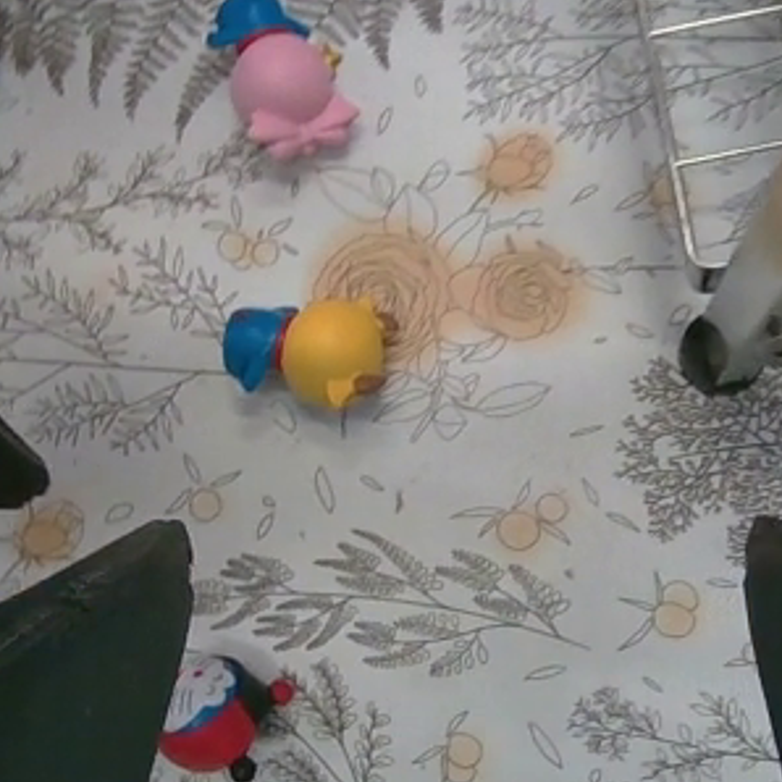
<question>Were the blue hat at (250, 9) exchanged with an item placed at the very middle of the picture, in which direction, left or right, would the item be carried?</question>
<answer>left</answer>
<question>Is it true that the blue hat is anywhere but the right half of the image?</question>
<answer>yes</answer>
